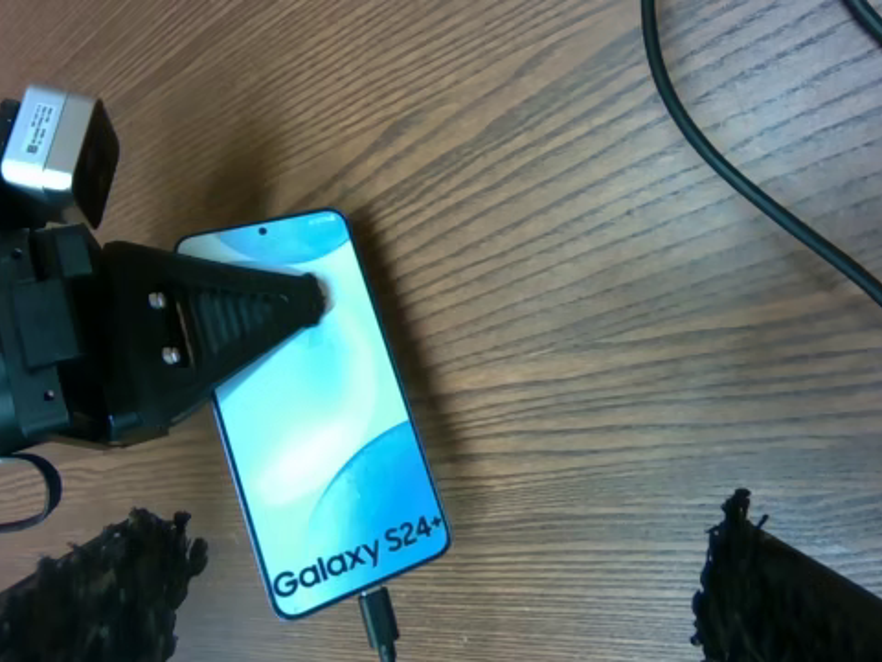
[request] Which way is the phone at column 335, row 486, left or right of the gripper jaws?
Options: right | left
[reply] left
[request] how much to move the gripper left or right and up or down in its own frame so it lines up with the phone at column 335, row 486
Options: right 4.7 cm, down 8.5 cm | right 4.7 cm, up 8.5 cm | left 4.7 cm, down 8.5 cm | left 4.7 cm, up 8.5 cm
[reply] left 4.7 cm, down 8.5 cm
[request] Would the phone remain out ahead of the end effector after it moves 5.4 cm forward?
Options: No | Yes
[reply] Yes
